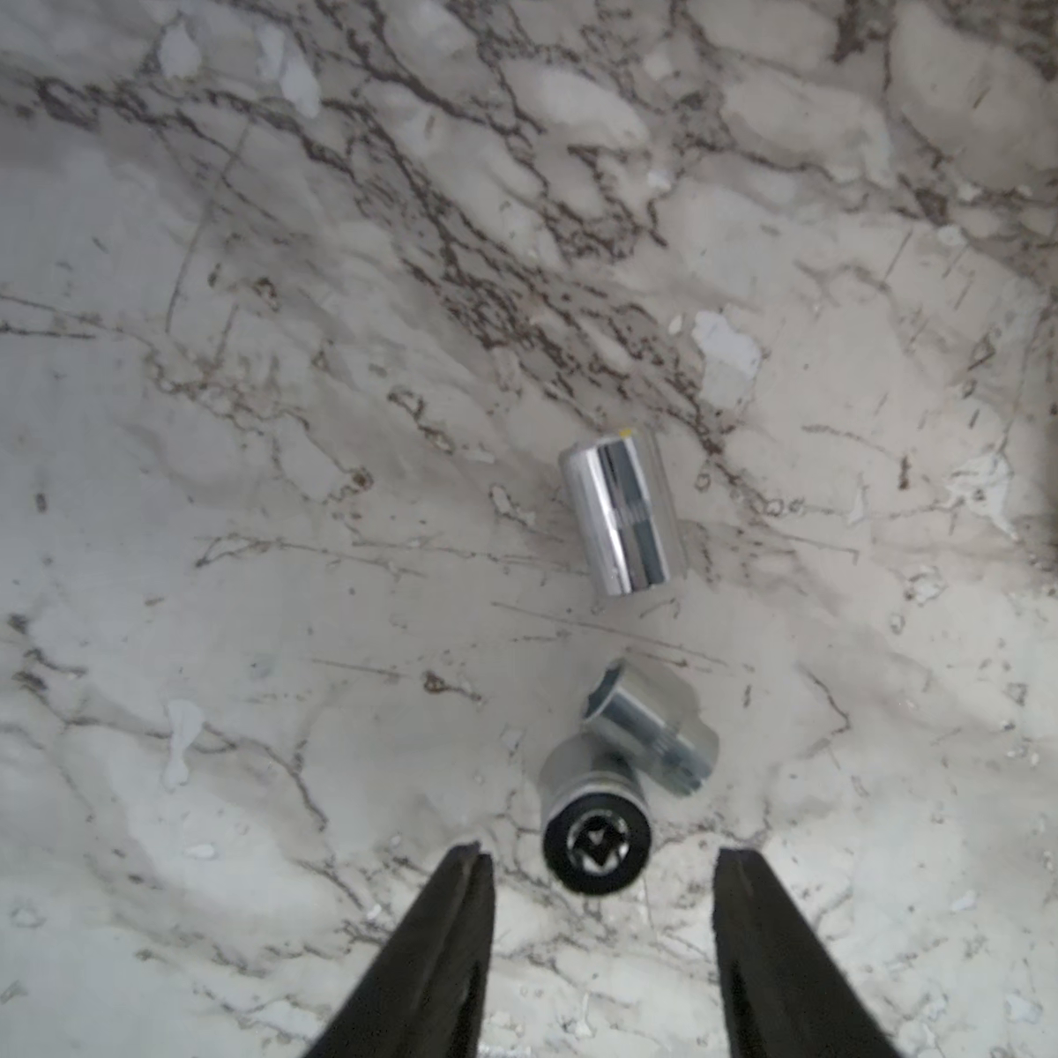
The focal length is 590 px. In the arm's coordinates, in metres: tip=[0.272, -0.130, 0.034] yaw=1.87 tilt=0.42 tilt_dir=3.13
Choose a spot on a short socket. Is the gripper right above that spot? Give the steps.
Short socket: pixel (595, 824)
Going straight down, the gripper lands at: (595, 850)
Offset right in the image ≈ 0.000 m
Offset up in the image ≈ 0.004 m
Image right, in the arm's axes = (cos(yaw), sin(yaw)) = (cos(1.87), sin(1.87)) = (-0.295, 0.956)
Image up, in the arm's axes = (-sin(yaw), cos(yaw)) = (-0.956, -0.295)
Move = offset right * image right + offset up * image up = 0.000 * (-0.295, 0.956) + 0.004 * (-0.956, -0.295) = (-0.004, -0.001) m
Goal = tip + move = (0.272, -0.130) + (-0.004, -0.001) = (0.268, -0.131) m
Length of the move = sqrt((-0.004)^2 + (-0.001)^2) = 0.004 m
Lined up (within 0.02 m)? 0.004 < 0.02, so yes
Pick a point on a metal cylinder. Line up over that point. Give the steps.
Metal cylinder: pixel (642, 703)
Going straight down, the gripper lands at: (595, 850)
Offset right in the image ≈ 0.010 m
Offset up in the image ≈ 0.022 m
Image right, in the arm's axes = (cos(yaw), sin(yaw)) = (cos(1.87), sin(1.87)) = (-0.295, 0.956)
Image up, in the arm's axes = (-sin(yaw), cos(yaw)) = (-0.956, -0.295)
Move = offset right * image right + offset up * image up = 0.010 * (-0.295, 0.956) + 0.022 * (-0.956, -0.295) = (-0.024, 0.003) m
Goal = tip + move = (0.272, -0.130) + (-0.024, 0.003) = (0.248, -0.127) m
Length of the move = sqrt((-0.024)^2 + 0.003^2) = 0.024 m
Already lined up (within 0.02 m)? 0.024 >= 0.02, so no
